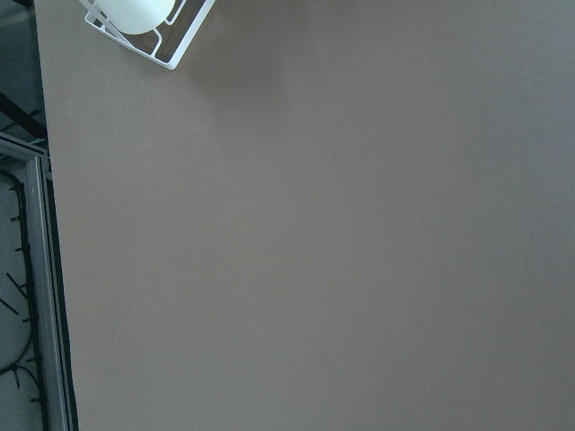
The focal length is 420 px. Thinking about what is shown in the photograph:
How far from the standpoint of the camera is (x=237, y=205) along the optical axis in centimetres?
45.8

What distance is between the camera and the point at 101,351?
1.522 feet

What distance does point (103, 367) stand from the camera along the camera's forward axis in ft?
1.51

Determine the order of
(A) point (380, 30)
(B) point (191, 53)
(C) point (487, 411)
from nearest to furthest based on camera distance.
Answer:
(C) point (487, 411) < (A) point (380, 30) < (B) point (191, 53)

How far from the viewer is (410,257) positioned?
16.62 inches

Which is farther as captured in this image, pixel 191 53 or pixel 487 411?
pixel 191 53

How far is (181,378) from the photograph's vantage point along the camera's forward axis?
446 mm

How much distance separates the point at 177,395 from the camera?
1.459 feet

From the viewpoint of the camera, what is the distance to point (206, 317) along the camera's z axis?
450mm

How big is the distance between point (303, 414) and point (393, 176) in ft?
0.85

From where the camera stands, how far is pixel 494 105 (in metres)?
0.43

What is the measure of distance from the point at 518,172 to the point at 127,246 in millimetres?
423

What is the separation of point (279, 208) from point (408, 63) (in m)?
0.21

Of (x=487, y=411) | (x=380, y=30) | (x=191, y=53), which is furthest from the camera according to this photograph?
(x=191, y=53)

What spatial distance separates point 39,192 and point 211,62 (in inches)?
45.27

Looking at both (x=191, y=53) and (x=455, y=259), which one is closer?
(x=455, y=259)

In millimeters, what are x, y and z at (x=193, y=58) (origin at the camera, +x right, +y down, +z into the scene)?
(-110, -186, 488)

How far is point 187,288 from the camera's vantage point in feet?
1.50

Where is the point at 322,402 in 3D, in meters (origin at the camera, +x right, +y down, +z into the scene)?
(0.035, 0.186, 0.420)

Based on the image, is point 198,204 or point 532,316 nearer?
point 532,316

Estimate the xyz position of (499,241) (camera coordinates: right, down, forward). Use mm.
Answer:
(207, 23, 410)

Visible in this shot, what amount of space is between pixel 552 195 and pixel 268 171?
0.29m

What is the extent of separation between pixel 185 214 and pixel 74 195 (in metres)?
0.14
